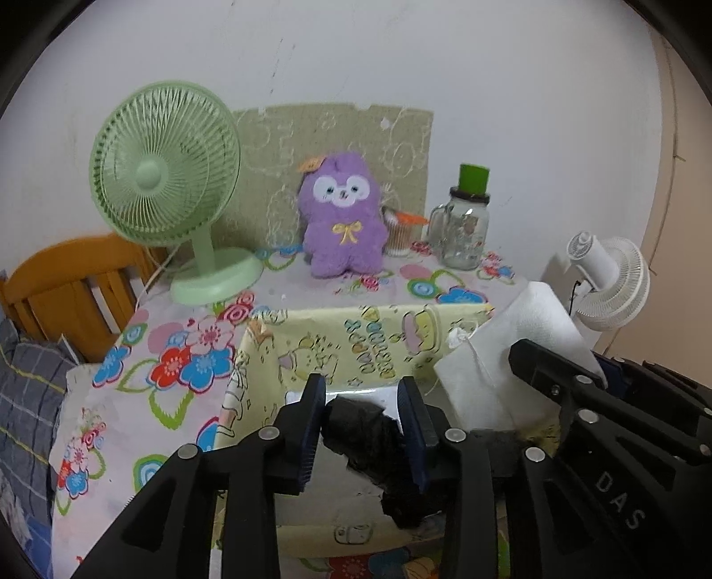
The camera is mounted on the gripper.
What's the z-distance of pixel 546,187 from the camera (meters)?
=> 0.533 m.
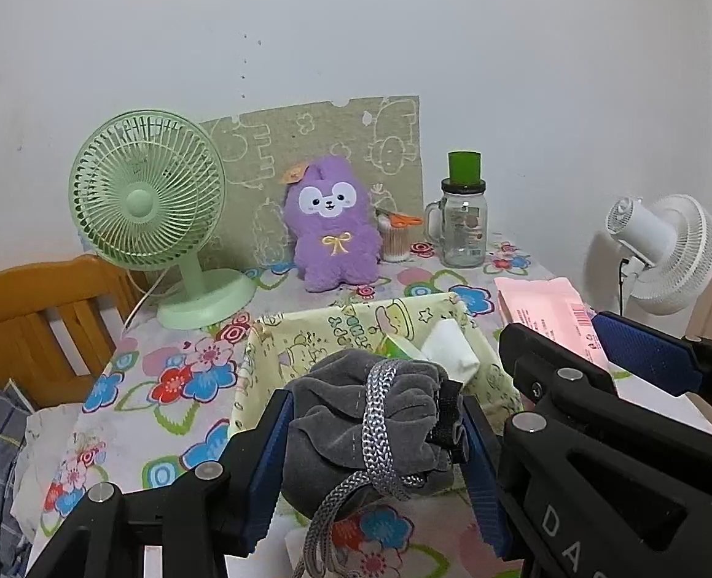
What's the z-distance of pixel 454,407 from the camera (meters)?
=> 0.097 m.
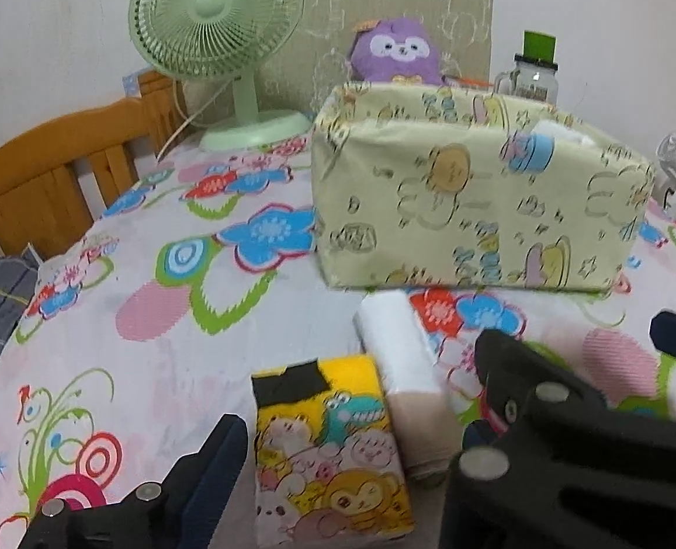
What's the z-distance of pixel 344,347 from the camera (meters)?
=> 0.178 m.
